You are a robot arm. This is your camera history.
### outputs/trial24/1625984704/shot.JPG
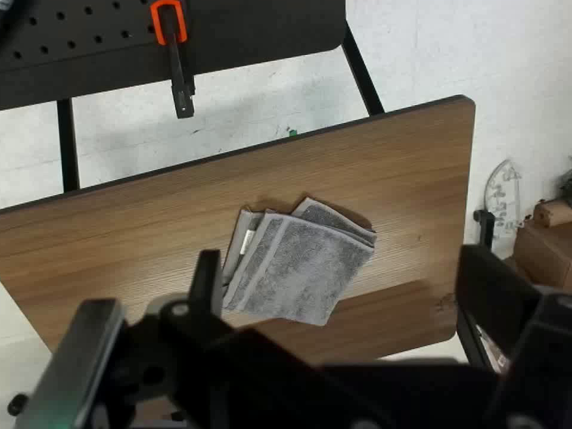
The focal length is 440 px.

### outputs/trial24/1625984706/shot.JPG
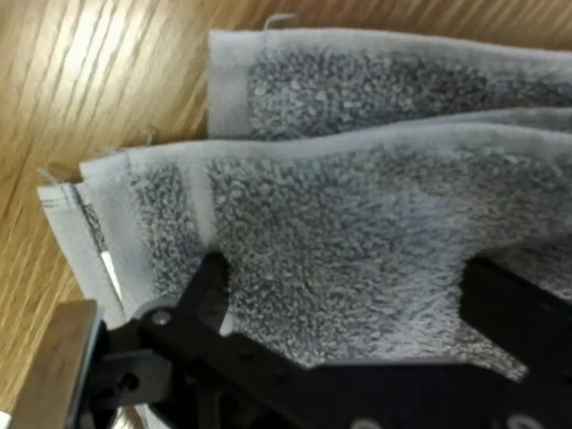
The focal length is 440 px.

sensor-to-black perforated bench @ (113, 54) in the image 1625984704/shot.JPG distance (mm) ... 424
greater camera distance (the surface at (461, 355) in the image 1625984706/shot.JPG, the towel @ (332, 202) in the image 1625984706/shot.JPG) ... surface at (461, 355) in the image 1625984706/shot.JPG
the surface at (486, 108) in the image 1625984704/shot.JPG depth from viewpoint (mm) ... 1253
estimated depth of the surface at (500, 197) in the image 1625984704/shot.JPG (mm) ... 1404
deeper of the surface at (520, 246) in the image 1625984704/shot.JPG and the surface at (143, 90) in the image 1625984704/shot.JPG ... surface at (520, 246) in the image 1625984704/shot.JPG
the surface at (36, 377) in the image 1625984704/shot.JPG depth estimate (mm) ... 1567
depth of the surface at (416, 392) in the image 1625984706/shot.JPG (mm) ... 88
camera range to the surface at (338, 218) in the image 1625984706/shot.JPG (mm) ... 143
